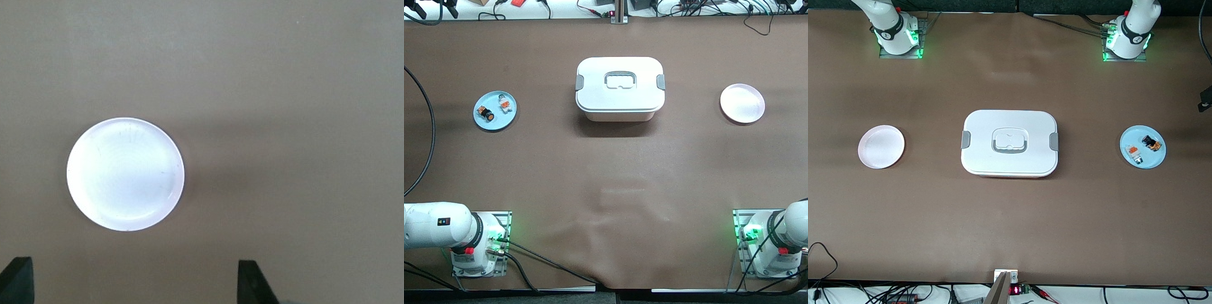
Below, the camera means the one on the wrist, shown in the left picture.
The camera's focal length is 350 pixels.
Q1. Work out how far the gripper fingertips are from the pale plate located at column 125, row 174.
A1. 406 millimetres

